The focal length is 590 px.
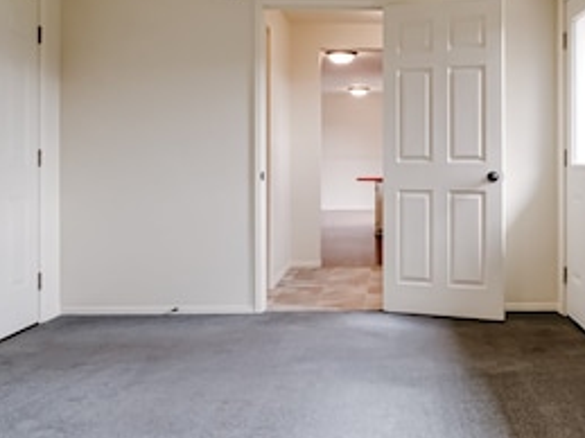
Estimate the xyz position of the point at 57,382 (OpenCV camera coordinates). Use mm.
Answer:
(-1055, 738, 2989)

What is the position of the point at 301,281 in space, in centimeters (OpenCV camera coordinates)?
(12, 50, 508)

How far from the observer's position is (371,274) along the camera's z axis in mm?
5312

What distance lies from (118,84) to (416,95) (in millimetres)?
1997

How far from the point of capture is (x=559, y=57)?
143 inches

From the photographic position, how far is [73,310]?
13.9 feet

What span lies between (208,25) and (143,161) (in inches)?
39.8

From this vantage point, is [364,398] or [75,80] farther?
[75,80]

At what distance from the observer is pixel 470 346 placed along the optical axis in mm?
3213

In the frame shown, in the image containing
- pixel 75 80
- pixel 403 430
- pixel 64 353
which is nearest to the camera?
pixel 403 430

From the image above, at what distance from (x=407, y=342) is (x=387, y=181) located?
109 cm

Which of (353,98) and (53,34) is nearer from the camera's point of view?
(53,34)

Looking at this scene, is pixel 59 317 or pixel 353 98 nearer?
pixel 59 317

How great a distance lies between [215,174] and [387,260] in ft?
4.23

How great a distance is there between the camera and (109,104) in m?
4.06

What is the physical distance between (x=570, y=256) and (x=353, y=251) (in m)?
3.16

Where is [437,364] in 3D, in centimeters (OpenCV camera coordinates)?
(75, 72, 295)

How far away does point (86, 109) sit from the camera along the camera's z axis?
407cm

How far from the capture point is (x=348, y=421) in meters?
2.39

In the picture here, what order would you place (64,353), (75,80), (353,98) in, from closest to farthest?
1. (64,353)
2. (75,80)
3. (353,98)

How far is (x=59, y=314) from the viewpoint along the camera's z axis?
4.20 meters

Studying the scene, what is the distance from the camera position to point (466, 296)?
375 centimetres

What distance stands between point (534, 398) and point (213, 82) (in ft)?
8.98
